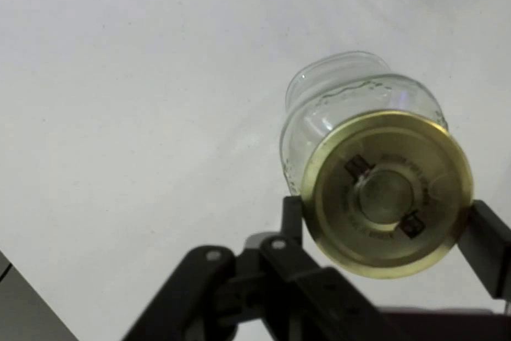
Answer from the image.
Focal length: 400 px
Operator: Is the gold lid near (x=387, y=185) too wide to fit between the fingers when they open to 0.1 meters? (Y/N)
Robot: N
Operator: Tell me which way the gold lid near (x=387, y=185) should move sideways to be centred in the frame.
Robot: left
